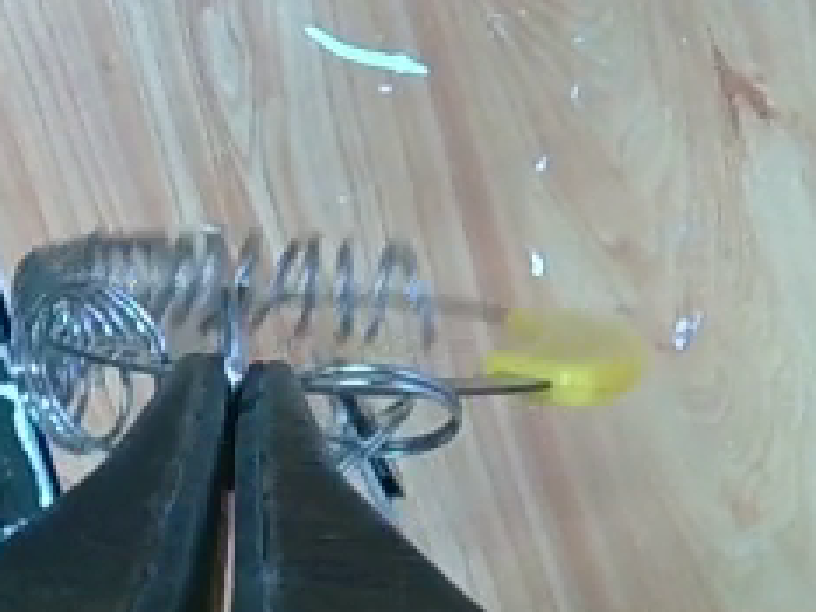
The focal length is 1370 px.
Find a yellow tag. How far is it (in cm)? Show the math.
Pixel: (590, 361)
Edge pixels: (488, 358), (646, 358)
Span in pixels = 646 - 488 = 158 px
Physical span ≈ 4.2 cm
Depth = focal length × physical span / span in pixels = 1370 × 4.2 / 158 = 36.4 cm
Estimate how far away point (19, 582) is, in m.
0.085
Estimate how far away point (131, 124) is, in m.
0.361
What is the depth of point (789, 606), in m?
0.359
